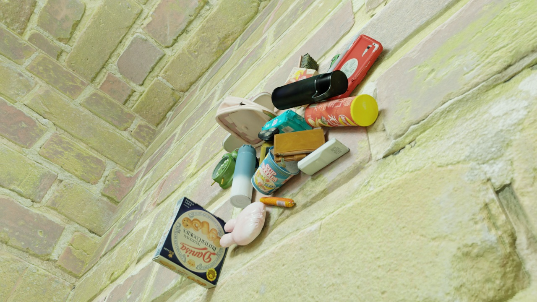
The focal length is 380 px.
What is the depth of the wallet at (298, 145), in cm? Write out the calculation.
Opposite edges: (273, 149), (325, 142)
Real size across the line of sight ≈ 13.3 cm
Apparent size = √((325 - 273)² + (149 - 142)²) = 52 px
Distance from the camera = focal length · real size / apparent size = 380 · 13.3 / 52 = 97.2 cm
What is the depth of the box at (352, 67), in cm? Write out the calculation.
Opposite edges: (376, 40), (330, 98)
Real size across the line of sight ≈ 20.3 cm
Apparent size = √((376 - 330)² + (98 - 40)²) = 74 px
Distance from the camera = focal length · real size / apparent size = 380 · 20.3 / 74 = 104.2 cm
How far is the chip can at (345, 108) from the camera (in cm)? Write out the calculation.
Opposite edges: (304, 111), (378, 110)
Real size across the line of sight ≈ 18.0 cm
Apparent size = √((378 - 304)² + (111 - 110)²) = 74 px
Distance from the camera = focal length · real size / apparent size = 380 · 18.0 / 74 = 92.4 cm
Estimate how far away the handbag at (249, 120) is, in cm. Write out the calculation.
Opposite edges: (215, 115), (276, 115)
Real size across the line of sight ≈ 19.8 cm
Apparent size = 276 - 215 = 61 px
Distance from the camera = focal length · real size / apparent size = 380 · 19.8 / 61 = 123.3 cm
